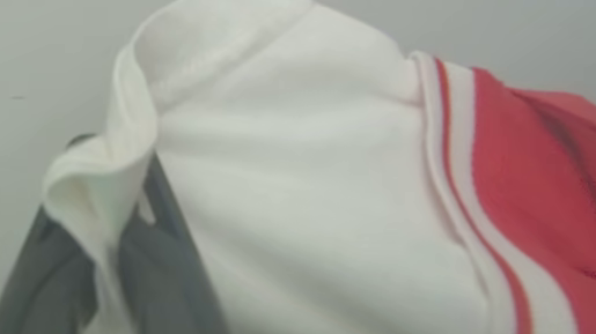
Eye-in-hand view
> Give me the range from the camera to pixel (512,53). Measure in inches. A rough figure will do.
22 in
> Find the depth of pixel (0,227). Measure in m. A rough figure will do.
0.46 m
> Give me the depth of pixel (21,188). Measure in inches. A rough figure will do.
18 in
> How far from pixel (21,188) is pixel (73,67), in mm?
121 mm
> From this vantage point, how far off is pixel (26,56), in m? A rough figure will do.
0.39 m
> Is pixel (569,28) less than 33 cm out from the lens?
no
